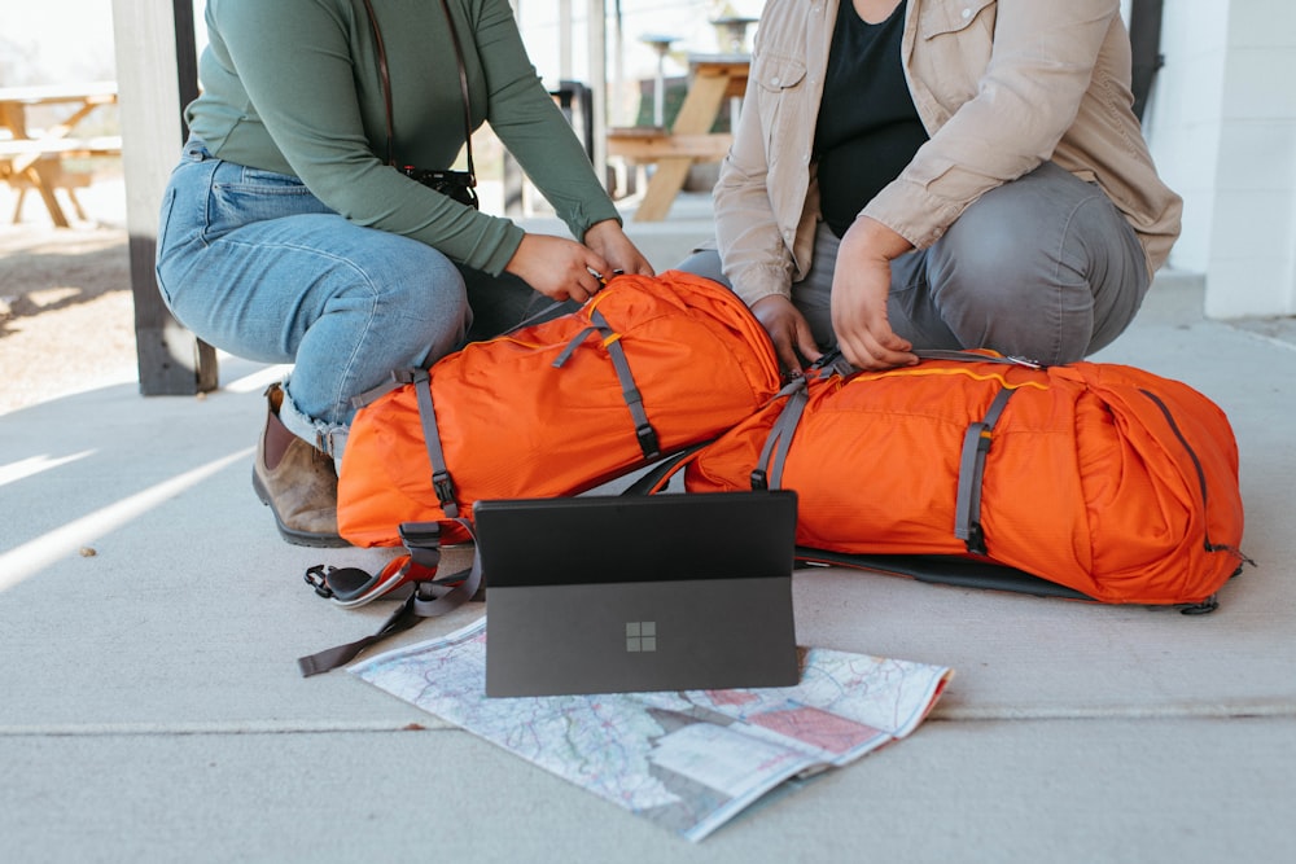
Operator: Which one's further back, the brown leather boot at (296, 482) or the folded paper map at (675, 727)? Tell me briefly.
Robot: The brown leather boot is further.
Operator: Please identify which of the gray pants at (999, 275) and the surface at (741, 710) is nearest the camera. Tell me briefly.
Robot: The surface at (741, 710) is closer.
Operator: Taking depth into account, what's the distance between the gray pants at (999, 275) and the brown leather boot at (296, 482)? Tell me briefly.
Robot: Around 2.8 ft, point to point.
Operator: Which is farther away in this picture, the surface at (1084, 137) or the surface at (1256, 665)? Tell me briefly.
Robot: The surface at (1084, 137) sits farther back.
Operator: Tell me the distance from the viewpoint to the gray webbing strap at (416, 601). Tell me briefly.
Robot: 5.9 ft or so.
